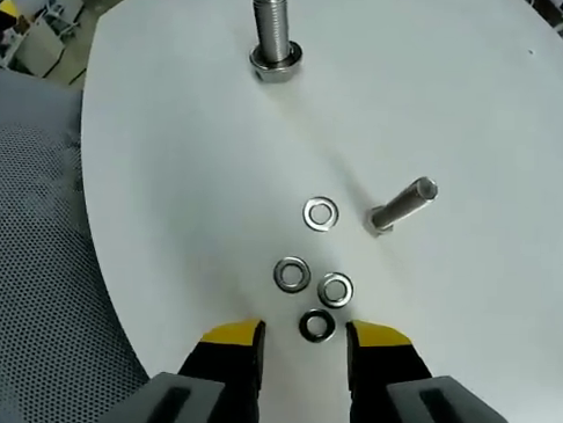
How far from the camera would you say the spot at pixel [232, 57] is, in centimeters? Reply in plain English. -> The depth of the spot at pixel [232, 57] is 17.3 centimeters.
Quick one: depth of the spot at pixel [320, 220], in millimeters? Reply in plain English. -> The camera is separated from the spot at pixel [320, 220] by 137 millimeters.
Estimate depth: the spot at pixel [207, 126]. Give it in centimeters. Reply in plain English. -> The depth of the spot at pixel [207, 126] is 15.8 centimeters.
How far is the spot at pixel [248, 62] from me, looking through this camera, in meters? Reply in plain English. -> In camera coordinates, the spot at pixel [248, 62] has a depth of 0.170 meters.
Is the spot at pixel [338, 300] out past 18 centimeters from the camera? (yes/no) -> No
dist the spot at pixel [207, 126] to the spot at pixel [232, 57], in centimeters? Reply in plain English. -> The estimated distance from the spot at pixel [232, 57] to the spot at pixel [207, 126] is 7.3 centimeters.
